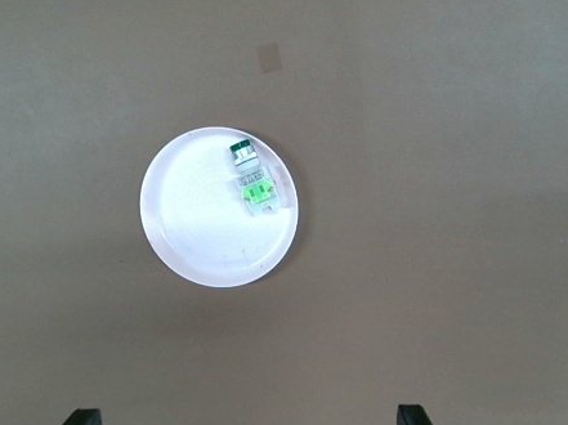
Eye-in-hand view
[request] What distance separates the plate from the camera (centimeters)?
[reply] It's 59.1cm away.
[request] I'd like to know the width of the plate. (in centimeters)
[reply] Somewhere near 18.4cm.
